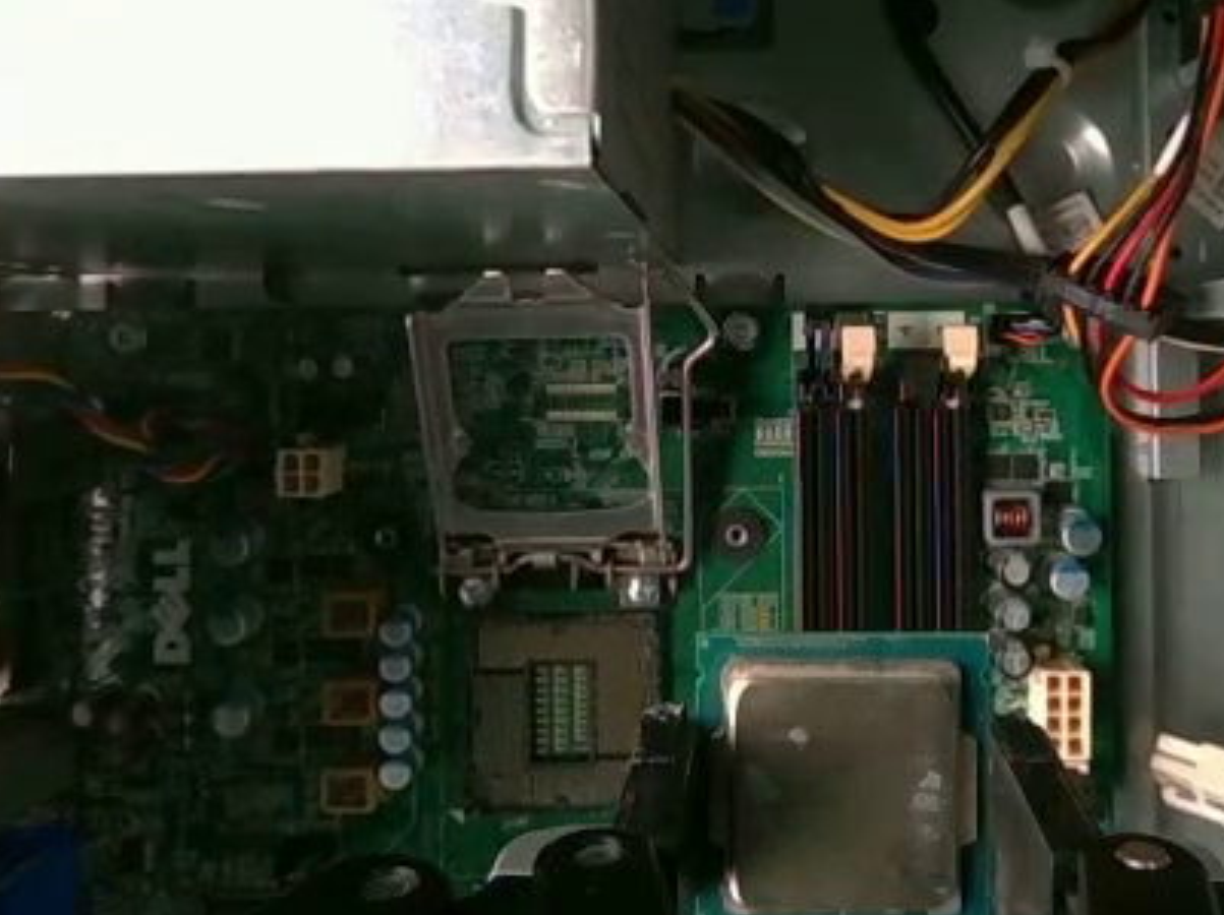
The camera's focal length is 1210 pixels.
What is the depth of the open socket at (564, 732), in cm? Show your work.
Real span ≈ 4.0 cm
Edge pixels: (564, 617), (564, 806)
Span in pixels = 806 − 617 = 189 px
Distance = focal length × real span / span in pixels = 1210 × 4.0 / 189 = 25.6 cm
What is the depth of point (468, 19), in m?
0.119
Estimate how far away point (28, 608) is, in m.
0.254
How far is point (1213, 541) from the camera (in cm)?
26.8
